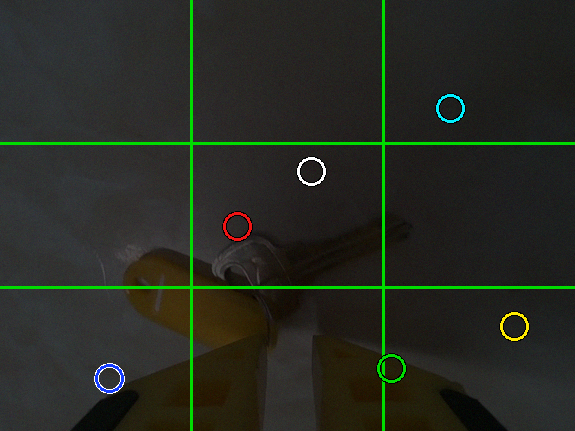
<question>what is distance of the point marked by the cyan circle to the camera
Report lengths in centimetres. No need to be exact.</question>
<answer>The depth of the point marked by the cyan circle is 8 cm.</answer>
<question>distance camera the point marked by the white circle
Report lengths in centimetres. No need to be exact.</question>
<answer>The image puts the point marked by the white circle at a depth of 9 cm.</answer>
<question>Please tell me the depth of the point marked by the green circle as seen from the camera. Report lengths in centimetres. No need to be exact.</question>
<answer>The depth at the point marked by the green circle is 7 cm.</answer>
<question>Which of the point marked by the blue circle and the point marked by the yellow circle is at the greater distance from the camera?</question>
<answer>Measured from the camera, the farther of the point marked by the blue circle and the point marked by the yellow circle is the point marked by the blue circle.</answer>
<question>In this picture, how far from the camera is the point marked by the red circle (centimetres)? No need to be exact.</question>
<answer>The z-distance from the camera to the point marked by the red circle is 10 cm.</answer>
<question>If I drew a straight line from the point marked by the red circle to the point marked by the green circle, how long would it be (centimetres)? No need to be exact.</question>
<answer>The distance from the point marked by the red circle to the point marked by the green circle is 5 cm.</answer>
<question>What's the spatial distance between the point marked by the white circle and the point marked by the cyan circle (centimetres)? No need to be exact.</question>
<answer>The actual distance between the point marked by the white circle and the point marked by the cyan circle is close to 3 cm.</answer>
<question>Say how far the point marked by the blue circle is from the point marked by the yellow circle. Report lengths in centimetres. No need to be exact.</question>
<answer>distance from the point marked by the blue circle to the point marked by the yellow circle is roughly 13 cm</answer>
